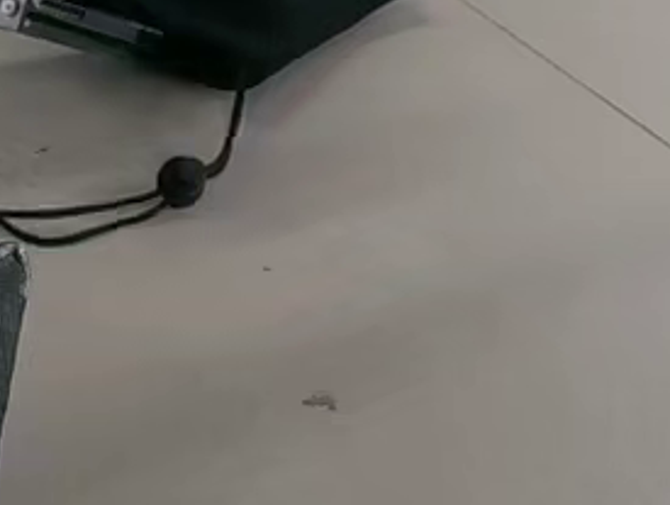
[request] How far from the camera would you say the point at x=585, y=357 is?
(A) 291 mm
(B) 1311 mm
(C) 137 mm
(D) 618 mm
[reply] A
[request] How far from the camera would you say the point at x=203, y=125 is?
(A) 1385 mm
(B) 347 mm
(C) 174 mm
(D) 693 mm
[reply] B
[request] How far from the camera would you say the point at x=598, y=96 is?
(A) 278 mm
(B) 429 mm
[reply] B
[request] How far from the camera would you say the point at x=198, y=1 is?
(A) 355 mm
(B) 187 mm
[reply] A
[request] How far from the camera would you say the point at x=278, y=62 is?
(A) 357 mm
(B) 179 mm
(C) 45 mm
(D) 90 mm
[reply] A
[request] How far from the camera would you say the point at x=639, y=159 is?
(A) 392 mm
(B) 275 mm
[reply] A
